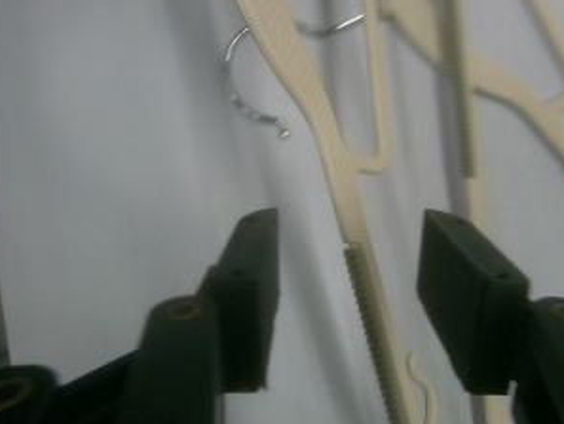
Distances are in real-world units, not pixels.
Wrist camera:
Measure how far pixel column 40, row 265 and pixel column 470, row 164 are from each other. Reply in plain English.

Going straight from pixel column 40, row 265 to pixel column 470, row 164 covers 0.189m.

How much distance lies between pixel column 466, row 8 and pixel column 73, row 96, point to point? Reply in plain English.

The 3D distance between pixel column 466, row 8 and pixel column 73, row 96 comes to 0.181m.

If I drew a straight line from pixel column 101, row 377 to pixel column 500, row 263, how long would it be? Reply in plain English.

The Euclidean distance from pixel column 101, row 377 to pixel column 500, row 263 measures 0.072m.

I want to know how far pixel column 500, row 263 is from the camera. Reply in plain English.

In camera coordinates, pixel column 500, row 263 has a depth of 0.076m.

Estimate the camera's range to pixel column 466, row 8. Reply in plain English.

Looking through the camera, pixel column 466, row 8 is about 0.186m away.

In terms of depth, which comes first from the camera: pixel column 40, row 265 or pixel column 101, row 377? Reply in plain English.

Of pixel column 40, row 265 and pixel column 101, row 377, the camera is closer to pixel column 101, row 377.

